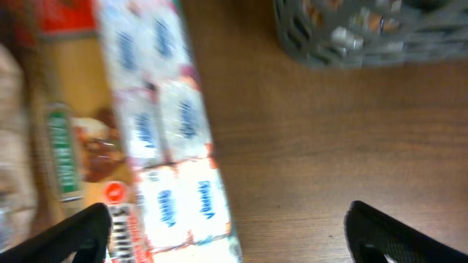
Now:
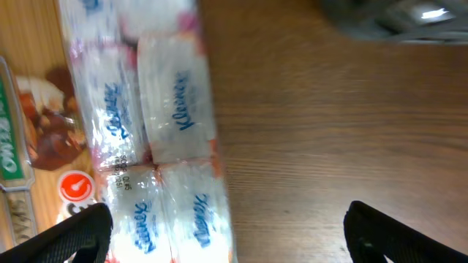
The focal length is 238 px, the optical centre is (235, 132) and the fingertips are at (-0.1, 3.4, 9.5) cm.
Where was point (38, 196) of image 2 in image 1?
[88, 203]
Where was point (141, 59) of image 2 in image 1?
[158, 96]
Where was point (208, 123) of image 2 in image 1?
[205, 132]
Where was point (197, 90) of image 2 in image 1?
[196, 112]
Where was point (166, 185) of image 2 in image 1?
[180, 176]
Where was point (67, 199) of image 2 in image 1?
[109, 202]
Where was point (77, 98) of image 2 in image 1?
[118, 125]
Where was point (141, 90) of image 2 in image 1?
[160, 116]
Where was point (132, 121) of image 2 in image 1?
[155, 136]
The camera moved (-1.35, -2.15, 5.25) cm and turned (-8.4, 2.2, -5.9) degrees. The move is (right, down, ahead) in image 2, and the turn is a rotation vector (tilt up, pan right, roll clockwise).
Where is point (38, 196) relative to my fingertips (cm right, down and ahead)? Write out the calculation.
Match in image 1: (88, 203)
Lens distortion: small
With the camera's turn undone = (88, 203) rotated by (8.4, -2.2, 5.9) degrees = (75, 152)
Disparity in y = 152 − 196 = -44 px
Pixels from centre = 152 − 132 = 20 px
Depth = (focal length × move down − pixels from centre × move ahead) / disparity = (238 × (-2.15) − 20 × 5.25) / (-44) = (-511.7 − 105) / (-44) = -616.7 / (-44) = 14.0 cm
Right of the camera ≈ -11.7 cm
Down from the camera ≈ 3.9 cm
Offset = (right, down, depth) − fingertips = (-11.7, 3.9, 14.0) − (-0.1, 3.4, 9.5) = (-11.6, 0.5, 4.5) cm
Is that point where the fingertips would close? no
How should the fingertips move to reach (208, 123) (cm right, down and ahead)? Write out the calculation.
Match in image 1: (205, 132)
Lens distortion: small
With the camera's turn undone = (205, 132) rotated by (8.4, -2.2, 5.9) degrees = (197, 93)
Disparity in y = 93 − 123 = -30 px
Pixels from centre = 93 − 132 = -39 px
Depth = (focal length × move down − pixels from centre × move ahead) / disparity = (238 × (-2.15) − (-39) × 5.25) / (-30) = (-511.7 − (-204.75)) / (-30) = -306.95 / (-30) = 10.2 cm
Right of the camera = (x − centre x) × depth / focal length = (208 − 235) × 10.2 / 238 = -1.2 cm
Down from the camera = (y − centre y) × depth / focal length = (123 − 132) × 10.2 / 238 = -0.4 cm
Offset = (right, down, depth) − fingertips = (-1.2, -0.4, 10.2) − (-0.1, 3.4, 9.5) = (-1.1, -3.8, 0.7) cm
Is that point where the fingertips would close? no
